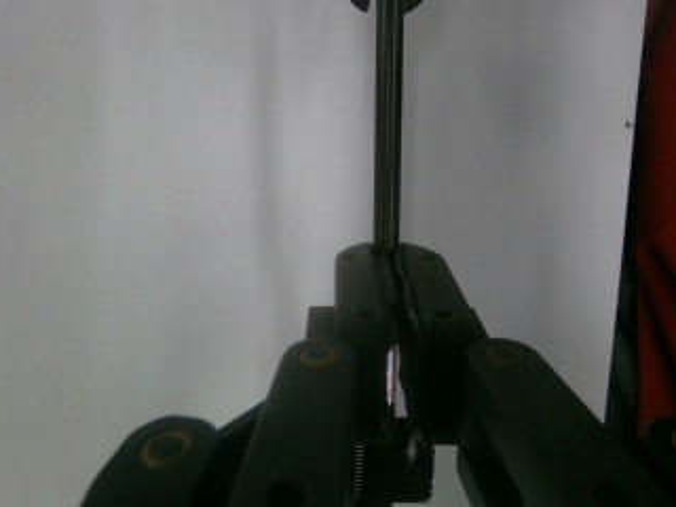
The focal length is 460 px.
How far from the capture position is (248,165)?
0.144 m

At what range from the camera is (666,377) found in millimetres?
207

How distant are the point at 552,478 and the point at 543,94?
13.6 cm

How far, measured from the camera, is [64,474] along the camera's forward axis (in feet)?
0.458

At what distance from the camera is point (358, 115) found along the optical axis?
0.481 feet

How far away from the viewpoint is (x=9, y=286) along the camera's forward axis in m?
0.138

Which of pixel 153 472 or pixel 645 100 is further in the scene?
pixel 645 100

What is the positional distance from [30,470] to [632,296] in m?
0.246

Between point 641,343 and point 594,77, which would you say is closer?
point 594,77

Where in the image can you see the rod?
[387,127]

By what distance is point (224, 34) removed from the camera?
0.471 feet

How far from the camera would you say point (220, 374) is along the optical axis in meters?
0.143

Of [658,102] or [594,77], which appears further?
[658,102]

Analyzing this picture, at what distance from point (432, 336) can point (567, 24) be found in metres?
0.134

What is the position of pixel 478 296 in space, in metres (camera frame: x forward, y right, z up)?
(0.150, 0.046, -0.014)

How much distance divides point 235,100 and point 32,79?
61 millimetres

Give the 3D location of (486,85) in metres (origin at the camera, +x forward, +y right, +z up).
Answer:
(0.150, 0.049, 0.055)

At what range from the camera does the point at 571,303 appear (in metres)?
0.152
